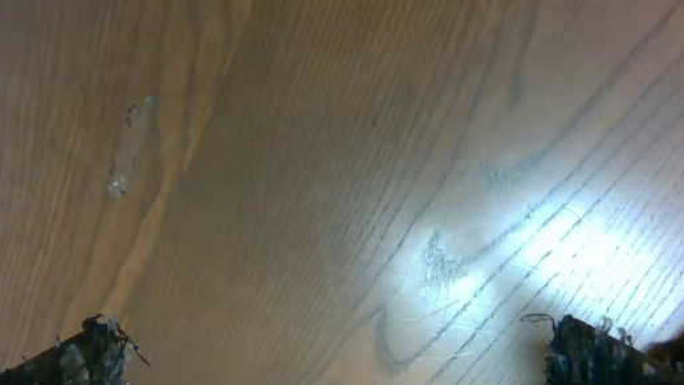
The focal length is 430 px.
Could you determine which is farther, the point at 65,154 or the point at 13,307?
the point at 13,307

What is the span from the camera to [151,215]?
321mm

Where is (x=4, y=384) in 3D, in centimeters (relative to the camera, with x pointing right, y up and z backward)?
(-5.2, -2.9, -6.2)

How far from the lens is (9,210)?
0.33 m

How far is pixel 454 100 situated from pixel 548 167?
79 mm

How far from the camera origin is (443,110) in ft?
0.94

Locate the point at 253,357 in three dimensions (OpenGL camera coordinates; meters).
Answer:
(-0.074, -0.139, -0.355)

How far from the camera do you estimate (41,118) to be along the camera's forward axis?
30.4 cm

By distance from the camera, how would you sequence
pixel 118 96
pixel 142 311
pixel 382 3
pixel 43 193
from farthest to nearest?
1. pixel 142 311
2. pixel 43 193
3. pixel 118 96
4. pixel 382 3

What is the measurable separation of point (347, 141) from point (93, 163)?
0.19 metres

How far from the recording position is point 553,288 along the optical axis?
0.32 m

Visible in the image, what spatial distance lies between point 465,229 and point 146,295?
0.26 m

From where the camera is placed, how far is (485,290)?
0.32 meters

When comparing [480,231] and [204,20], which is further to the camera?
[480,231]

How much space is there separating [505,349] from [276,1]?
303mm

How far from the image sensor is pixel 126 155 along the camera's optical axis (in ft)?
1.01

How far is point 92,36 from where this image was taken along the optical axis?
0.28 m

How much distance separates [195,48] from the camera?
28.2cm

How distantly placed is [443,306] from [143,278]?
0.24m

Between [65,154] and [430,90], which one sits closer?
[430,90]

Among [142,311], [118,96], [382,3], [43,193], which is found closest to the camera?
[382,3]

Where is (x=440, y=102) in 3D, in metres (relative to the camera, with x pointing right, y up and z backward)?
(0.064, 0.058, -0.284)

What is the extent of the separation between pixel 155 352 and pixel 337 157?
9.23 inches
